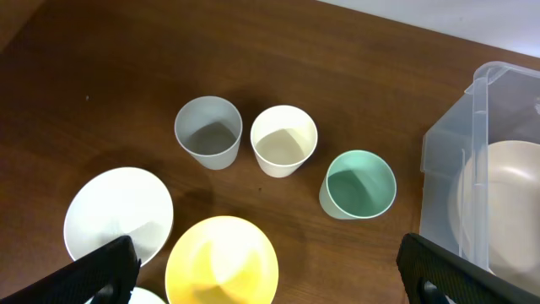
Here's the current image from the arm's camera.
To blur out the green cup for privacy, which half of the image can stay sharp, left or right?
left
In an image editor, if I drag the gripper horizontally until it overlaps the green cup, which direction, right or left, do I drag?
right
